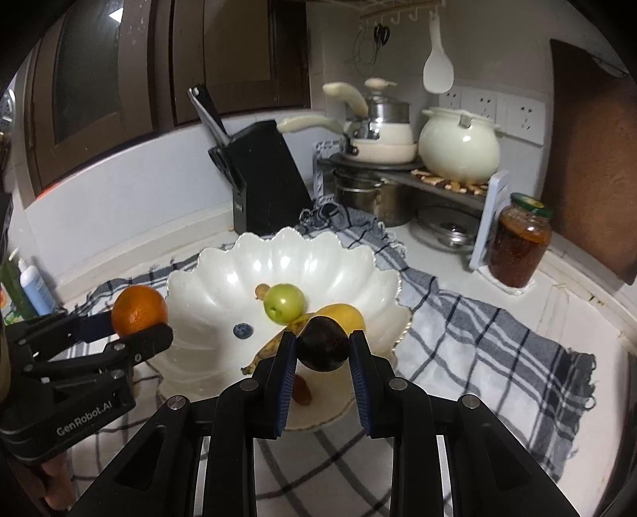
Identify whichever of the spot at (149, 173) and the spot at (302, 143) lies farther from the camera. Use a full sentence. Between the spot at (149, 173) and the spot at (302, 143), the greater distance from the camera belongs to the spot at (302, 143).
Compare the depth of the spot at (212, 211) and the spot at (263, 255). Which is farther? Use a full sentence. Of the spot at (212, 211) and the spot at (263, 255), the more distant from the viewpoint is the spot at (212, 211).
how far apart the spot at (165, 206) and the spot at (190, 223)
Use metres. A rough figure will do. Use a full sentence. The 3D distance between the spot at (165, 206) and the spot at (190, 223) comes to 0.07 metres.
how much deeper in the frame is the spot at (190, 223) than the spot at (185, 449)
Use metres. A rough figure will do. Use a full sentence. The distance from the camera to the spot at (190, 223) exceeds that to the spot at (185, 449) by 0.43 metres.
